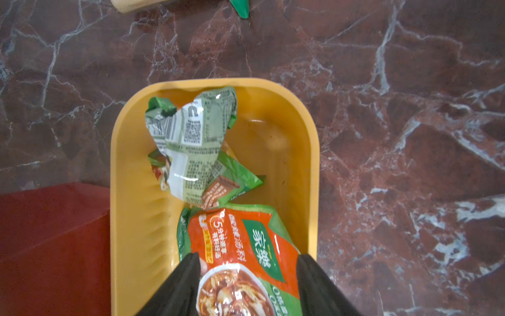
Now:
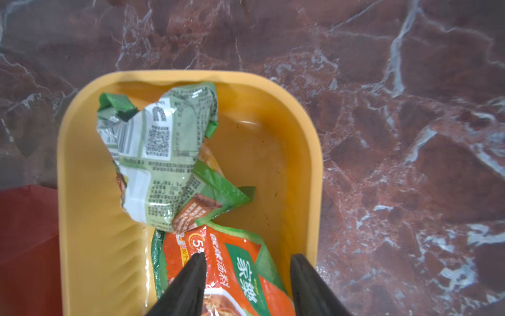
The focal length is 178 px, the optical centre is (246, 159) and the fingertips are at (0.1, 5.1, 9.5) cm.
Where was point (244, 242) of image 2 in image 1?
[259, 215]
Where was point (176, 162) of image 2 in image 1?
[206, 146]
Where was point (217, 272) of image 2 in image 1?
[235, 249]
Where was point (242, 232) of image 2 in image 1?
[257, 206]
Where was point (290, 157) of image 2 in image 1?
[294, 148]
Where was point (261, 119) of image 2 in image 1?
[269, 117]
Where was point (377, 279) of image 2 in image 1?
[378, 255]
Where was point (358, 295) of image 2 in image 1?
[361, 272]
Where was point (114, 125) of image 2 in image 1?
[160, 121]
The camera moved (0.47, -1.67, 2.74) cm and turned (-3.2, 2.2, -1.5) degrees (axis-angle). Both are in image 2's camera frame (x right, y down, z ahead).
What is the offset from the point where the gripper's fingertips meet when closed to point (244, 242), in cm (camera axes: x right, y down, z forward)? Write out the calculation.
Match in image 1: (259, 215)
Lens distortion: small
Corrected for the turn = (259, 215) rotated by (3.2, -2.2, 1.5) degrees = (251, 204)
Parallax in y = 204 - 242 = -38 px
Pixels from centre = 204 - 159 = 45 px
Depth = (focal length * move down - pixels from centre * move ahead) / parallax = (178 * (-1.67) - 45 * 2.74) / (-38) = (-297.26 - 123.3) / (-38) = -420.56 / (-38) = 11.1 cm
Right of the camera: about -0.1 cm
Down from the camera: about 4.8 cm
From the fingertips = (right, down, depth) - fingertips = (-0.1, 4.8, 11.1) - (0.1, 5.1, 9.5) = (-0.2, -0.3, 1.6) cm
Would closing now pinch that exact spot? no
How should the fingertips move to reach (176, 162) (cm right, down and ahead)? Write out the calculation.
Match in image 1: (206, 146)
Lens distortion: small
Corrected for the turn = (206, 146) rotated by (3.2, -2.2, 1.5) degrees = (199, 135)
Parallax in y = 135 - 162 = -27 px
Pixels from centre = 135 - 159 = -24 px
Depth = (focal length * move down - pixels from centre * move ahead) / parallax = (178 * (-1.67) - (-24) * 2.74) / (-27) = (-297.26 - (-65.76)) / (-27) = -231.5 / (-27) = 8.6 cm
Right of the camera = (x - centre x) * depth / focal length = (176 - 246) * 8.6 / 178 = -3.4 cm
Down from the camera = (y - centre y) * depth / focal length = (162 - 159) * 8.6 / 178 = 0.1 cm
From the fingertips = (right, down, depth) - fingertips = (-3.4, 0.1, 8.6) - (0.1, 5.1, 9.5) = (-3.5, -5.0, -0.9) cm
Would closing now pinch that exact spot? no
